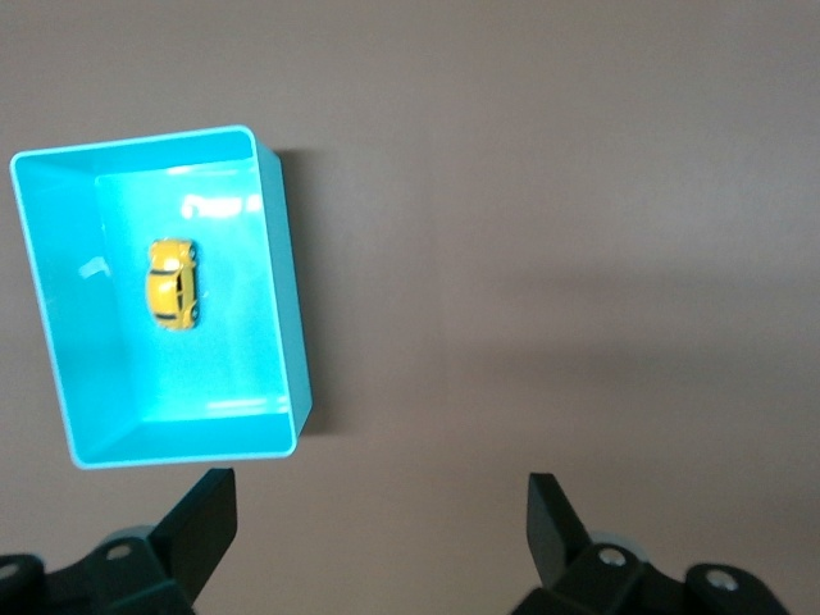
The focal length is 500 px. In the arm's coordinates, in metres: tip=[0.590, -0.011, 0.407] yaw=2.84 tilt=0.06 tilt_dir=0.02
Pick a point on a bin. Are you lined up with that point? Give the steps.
Bin: pixel (285, 282)
Going straight down, the gripper lands at: (425, 328)
Error right in the picture ≈ -0.146 m
Error up in the picture ≈ 0.058 m
Picture right, in the arm's axes = (cos(yaw), sin(yaw)) = (cos(2.84), sin(2.84)) = (-0.955, 0.297)
Picture up, in the arm's axes = (-sin(yaw), cos(yaw)) = (-0.297, -0.955)
Move = error right * picture right + error up * picture up = -0.146 * (-0.955, 0.297) + 0.058 * (-0.297, -0.955) = (0.122, -0.099) m
Goal = tip + move = (0.590, -0.011) + (0.122, -0.099) = (0.712, -0.110) m
Length of the move = sqrt(0.122^2 + (-0.099)^2) = 0.157 m
Lined up (within 0.02 m)? 0.157 >= 0.02, so no
